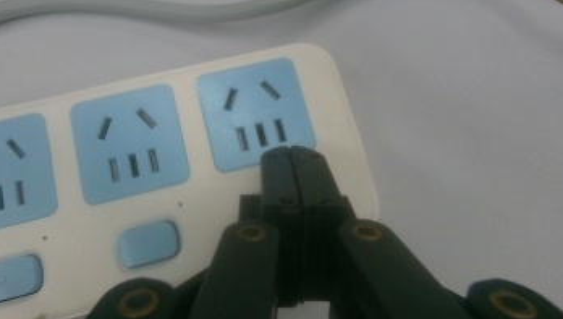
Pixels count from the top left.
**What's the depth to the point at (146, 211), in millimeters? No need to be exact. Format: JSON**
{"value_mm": 107}

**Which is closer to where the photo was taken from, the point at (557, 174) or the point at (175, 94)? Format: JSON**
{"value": "point at (175, 94)"}

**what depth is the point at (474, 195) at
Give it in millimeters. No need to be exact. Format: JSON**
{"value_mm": 153}

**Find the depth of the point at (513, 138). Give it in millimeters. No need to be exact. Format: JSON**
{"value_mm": 160}

